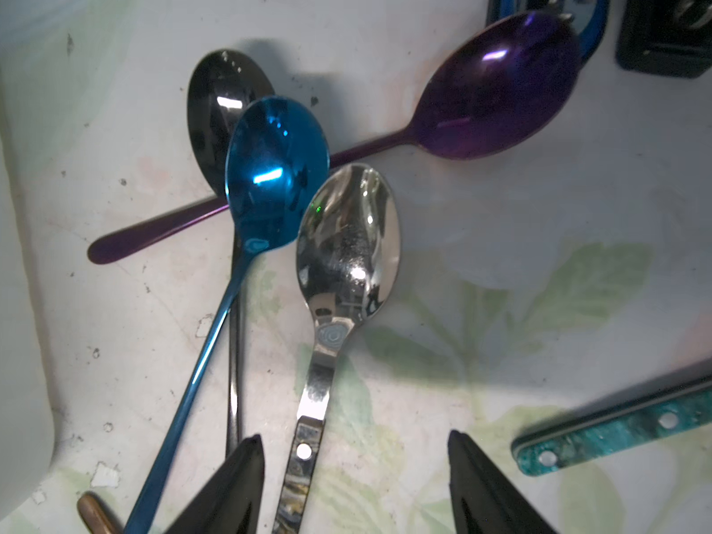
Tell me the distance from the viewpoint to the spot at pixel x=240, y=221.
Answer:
4.3 inches.
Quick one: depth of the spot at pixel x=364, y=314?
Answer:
4.4 inches.
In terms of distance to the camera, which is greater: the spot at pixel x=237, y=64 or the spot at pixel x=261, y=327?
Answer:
The spot at pixel x=261, y=327.
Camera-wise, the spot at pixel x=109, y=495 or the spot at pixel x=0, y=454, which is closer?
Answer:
The spot at pixel x=0, y=454.
